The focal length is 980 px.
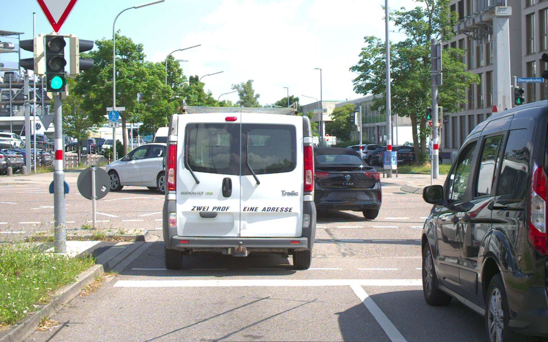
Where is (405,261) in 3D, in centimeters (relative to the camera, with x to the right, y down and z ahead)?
(183, 128, 1341)

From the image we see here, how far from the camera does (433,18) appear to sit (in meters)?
58.7

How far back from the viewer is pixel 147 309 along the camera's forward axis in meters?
9.29

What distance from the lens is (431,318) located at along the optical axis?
8849 millimetres

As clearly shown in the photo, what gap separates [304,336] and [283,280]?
129 inches

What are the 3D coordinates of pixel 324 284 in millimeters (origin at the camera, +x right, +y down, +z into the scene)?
(585, 1308, 10984)

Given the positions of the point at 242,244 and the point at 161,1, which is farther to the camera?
the point at 161,1

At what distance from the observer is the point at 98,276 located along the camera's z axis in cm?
1097

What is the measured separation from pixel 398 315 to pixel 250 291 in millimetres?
2115

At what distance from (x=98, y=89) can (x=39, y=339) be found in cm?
4965

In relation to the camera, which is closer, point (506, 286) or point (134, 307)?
point (506, 286)

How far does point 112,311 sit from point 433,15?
52191mm

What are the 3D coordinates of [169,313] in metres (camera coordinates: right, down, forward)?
(-0.93, 1.32, 8.92)

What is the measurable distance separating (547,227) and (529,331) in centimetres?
70

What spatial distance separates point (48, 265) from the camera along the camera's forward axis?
36.7 feet

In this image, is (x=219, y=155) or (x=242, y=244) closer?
(x=242, y=244)

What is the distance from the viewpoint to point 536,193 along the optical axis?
20.4 feet

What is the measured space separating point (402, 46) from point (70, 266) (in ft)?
160

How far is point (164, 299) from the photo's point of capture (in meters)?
9.81

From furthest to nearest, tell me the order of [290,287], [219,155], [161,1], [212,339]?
[161,1] > [219,155] > [290,287] > [212,339]

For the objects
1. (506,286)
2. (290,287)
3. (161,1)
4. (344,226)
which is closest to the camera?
(506,286)

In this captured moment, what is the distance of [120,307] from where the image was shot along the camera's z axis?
938 centimetres

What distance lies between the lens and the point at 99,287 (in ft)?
34.9
